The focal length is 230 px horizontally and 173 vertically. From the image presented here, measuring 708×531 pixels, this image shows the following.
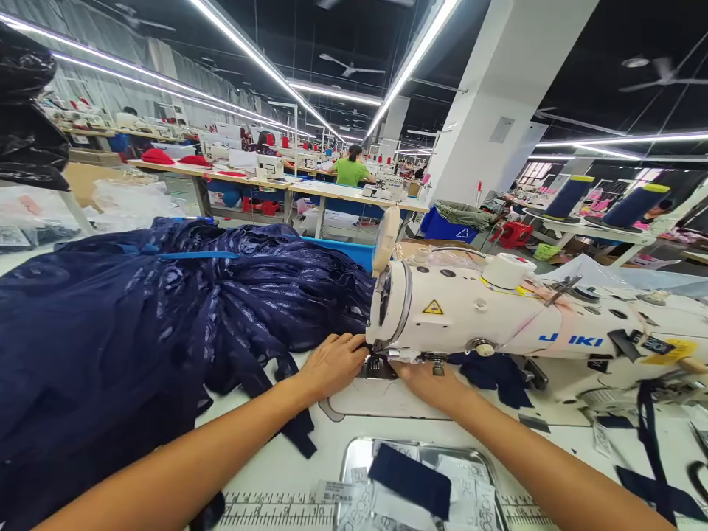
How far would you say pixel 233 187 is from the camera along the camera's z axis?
1.909m

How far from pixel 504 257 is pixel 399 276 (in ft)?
0.391

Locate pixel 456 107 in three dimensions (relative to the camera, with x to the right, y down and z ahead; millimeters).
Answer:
(1033, -2085, 2257)

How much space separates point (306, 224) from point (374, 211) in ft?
3.119

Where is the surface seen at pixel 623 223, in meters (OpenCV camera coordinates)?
(0.589, -0.122, 0.467)

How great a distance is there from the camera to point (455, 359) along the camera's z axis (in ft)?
1.265

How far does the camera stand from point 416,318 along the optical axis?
21.4cm

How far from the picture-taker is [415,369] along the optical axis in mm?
318

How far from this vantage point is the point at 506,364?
15.55 inches

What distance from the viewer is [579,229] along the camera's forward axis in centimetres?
50.0

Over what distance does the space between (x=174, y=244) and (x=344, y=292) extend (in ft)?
0.992

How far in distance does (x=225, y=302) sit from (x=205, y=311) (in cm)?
4.4

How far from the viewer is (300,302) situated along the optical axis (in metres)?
0.363

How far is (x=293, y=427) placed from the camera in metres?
0.279

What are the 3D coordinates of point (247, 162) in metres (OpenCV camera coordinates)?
(-0.781, -1.019, 1.799)

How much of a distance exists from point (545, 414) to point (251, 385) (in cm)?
42.7

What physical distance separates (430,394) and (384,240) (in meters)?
0.264

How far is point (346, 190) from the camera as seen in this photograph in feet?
6.353
